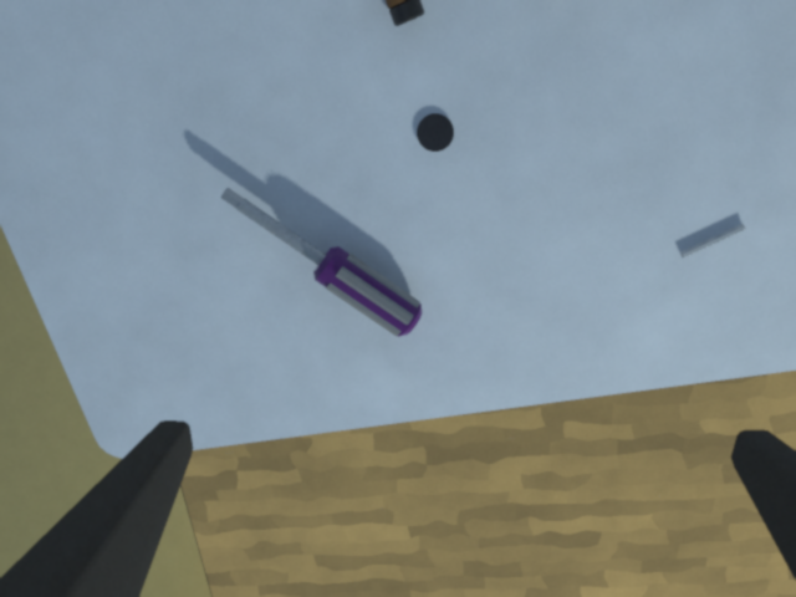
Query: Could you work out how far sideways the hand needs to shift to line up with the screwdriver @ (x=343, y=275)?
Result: 42 mm left
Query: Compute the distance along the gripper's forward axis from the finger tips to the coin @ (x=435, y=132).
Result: ~248 mm
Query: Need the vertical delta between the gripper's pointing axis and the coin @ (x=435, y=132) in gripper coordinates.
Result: 3 mm up
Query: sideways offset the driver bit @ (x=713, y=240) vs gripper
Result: 154 mm right
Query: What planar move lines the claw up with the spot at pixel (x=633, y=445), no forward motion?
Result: 133 mm right / 187 mm down
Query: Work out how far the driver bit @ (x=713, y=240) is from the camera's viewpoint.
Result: ~341 mm
